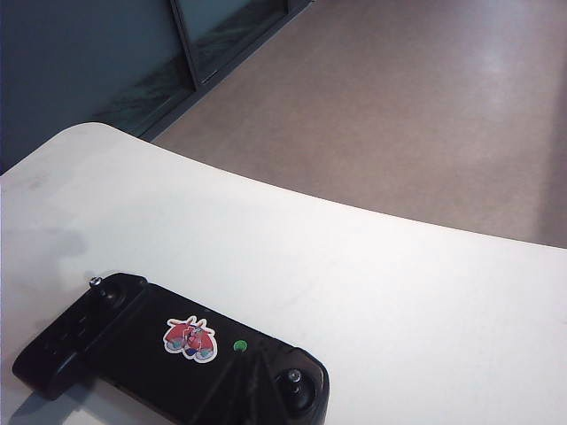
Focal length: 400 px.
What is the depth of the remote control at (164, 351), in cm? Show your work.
Physical size ~ 22.0 cm
Edges: (45, 328), (328, 383)
Size in the image = sqrt((328 - 45)**2 + (383 - 328)**2) = 288 px
Distance = focal length * physical size / size in the image = 400 * 22.0 / 288 = 30.6 cm
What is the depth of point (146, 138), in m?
1.72
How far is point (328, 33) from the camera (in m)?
2.26
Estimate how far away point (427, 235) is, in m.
0.38
